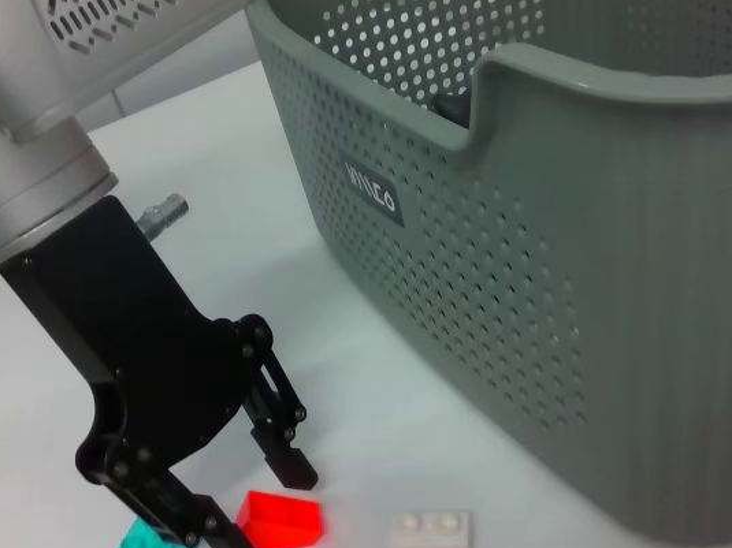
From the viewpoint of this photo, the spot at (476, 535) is 0.334 m away.
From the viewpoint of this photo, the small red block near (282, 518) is 0.344 m away.
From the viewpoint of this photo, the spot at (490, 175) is 0.264 m away.
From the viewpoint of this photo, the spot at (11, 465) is 0.429 m away.
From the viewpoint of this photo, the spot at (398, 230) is 0.355 m away.
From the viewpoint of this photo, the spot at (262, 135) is 0.662 m away.
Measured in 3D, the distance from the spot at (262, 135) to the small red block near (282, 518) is 0.385 m.
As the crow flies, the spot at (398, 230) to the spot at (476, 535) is 0.130 m.
